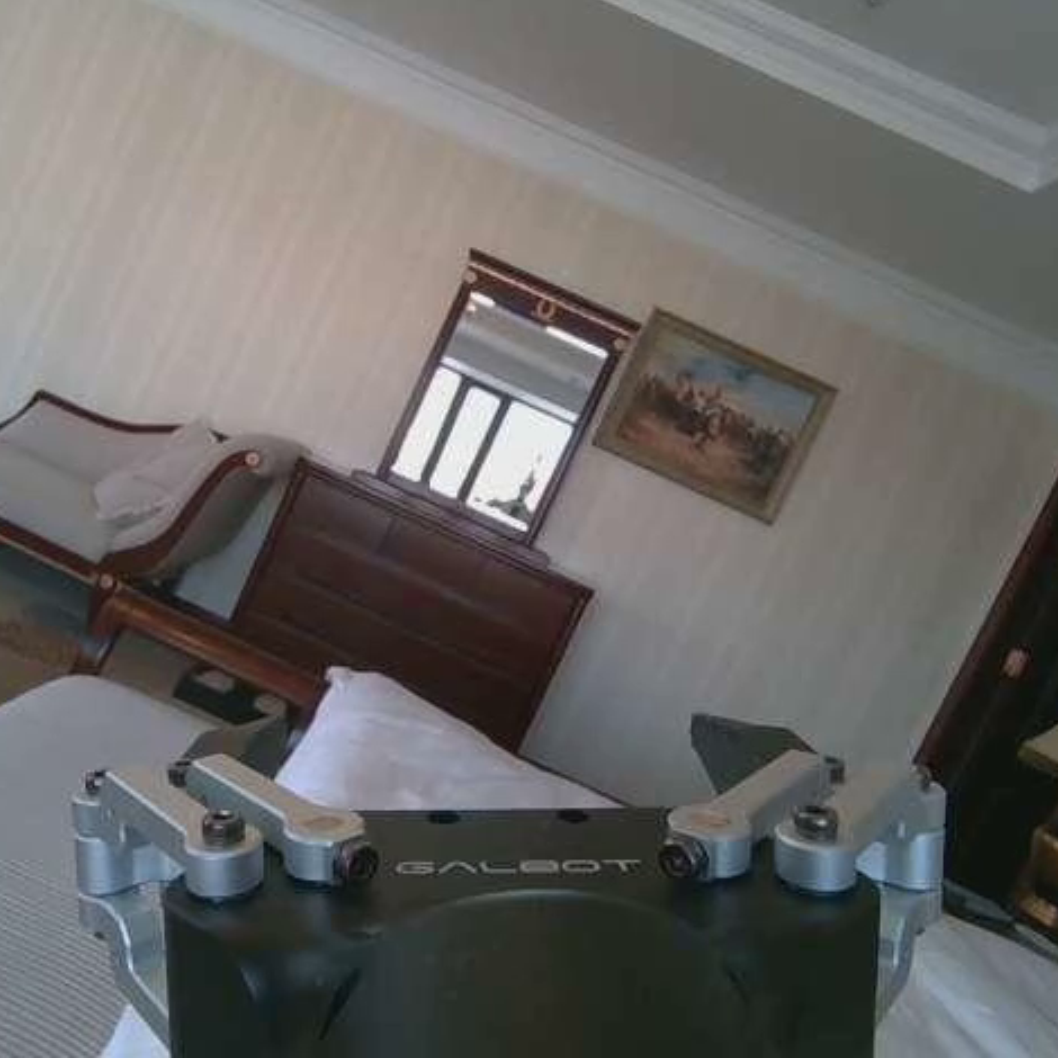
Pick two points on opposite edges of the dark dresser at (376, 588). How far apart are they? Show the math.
Real size ≈ 112.4 cm
Endpoints: (267, 542), (554, 665)
Size in pixels = sqrt((554 - 267)^2 + (665 - 542)^2) = 312 px
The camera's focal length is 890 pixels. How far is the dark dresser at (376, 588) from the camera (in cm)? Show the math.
Distance from the camera = focal length * real size / size in pixels = 890 * 112.4 / 312 = 320.6 cm
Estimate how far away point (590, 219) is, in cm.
356.3
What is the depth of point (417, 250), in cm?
359.1
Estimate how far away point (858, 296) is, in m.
3.541
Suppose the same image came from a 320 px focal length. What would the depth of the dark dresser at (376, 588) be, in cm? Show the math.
Distance from the camera = focal length * real size / size in pixels = 320 * 112.4 / 312 = 115.3 cm
